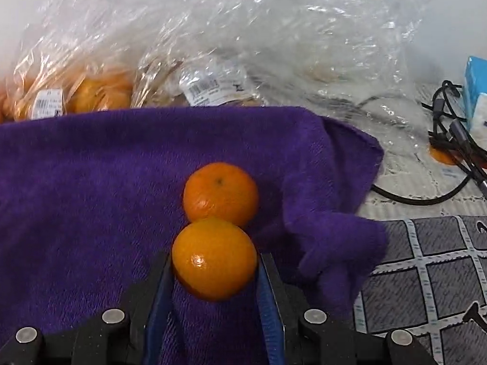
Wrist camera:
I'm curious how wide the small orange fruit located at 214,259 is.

1.2 in.

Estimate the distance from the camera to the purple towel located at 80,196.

7.7 in.

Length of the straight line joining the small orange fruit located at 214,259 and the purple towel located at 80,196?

5.3 in.

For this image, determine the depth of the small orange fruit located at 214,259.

4.1 in.

